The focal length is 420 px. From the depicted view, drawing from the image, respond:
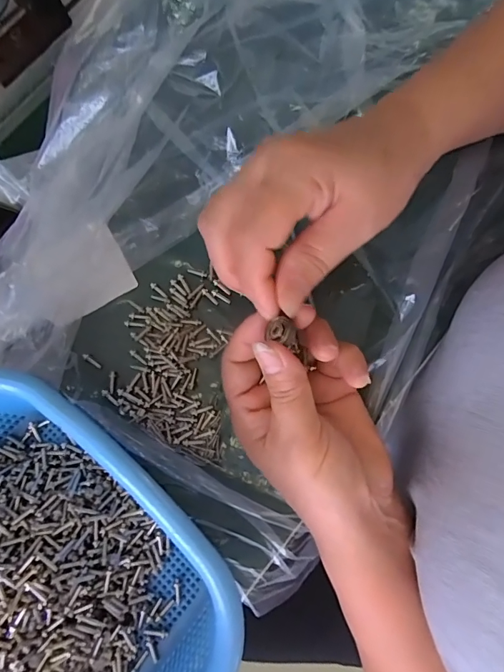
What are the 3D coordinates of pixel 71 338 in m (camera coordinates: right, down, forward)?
(-0.128, 0.001, 0.291)

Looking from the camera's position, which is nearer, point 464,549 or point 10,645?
point 464,549

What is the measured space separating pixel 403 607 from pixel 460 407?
11.6 cm

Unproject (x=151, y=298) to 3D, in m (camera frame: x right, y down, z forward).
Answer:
(-0.072, -0.028, 0.298)

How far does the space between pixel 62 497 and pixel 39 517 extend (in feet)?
0.051

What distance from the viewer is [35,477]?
0.260 meters

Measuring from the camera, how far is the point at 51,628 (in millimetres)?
231

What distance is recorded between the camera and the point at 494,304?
22.6 cm

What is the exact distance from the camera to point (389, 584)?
0.779ft

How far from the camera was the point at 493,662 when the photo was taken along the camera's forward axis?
0.186 metres

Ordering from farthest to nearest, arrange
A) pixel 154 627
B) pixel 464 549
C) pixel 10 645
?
1. pixel 154 627
2. pixel 10 645
3. pixel 464 549

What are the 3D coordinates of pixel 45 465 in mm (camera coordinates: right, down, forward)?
(-133, 82, 266)

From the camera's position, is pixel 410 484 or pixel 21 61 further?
pixel 21 61

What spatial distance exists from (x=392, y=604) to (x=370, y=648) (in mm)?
36

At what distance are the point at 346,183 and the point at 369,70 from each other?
5.67 inches

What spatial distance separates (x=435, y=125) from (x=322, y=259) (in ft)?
0.300

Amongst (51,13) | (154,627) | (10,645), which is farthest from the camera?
(51,13)

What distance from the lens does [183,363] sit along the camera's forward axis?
0.286m

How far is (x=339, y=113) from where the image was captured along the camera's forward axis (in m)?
0.281

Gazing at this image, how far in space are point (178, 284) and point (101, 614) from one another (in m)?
0.209

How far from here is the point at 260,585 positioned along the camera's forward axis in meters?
0.263

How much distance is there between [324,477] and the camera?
0.219 meters
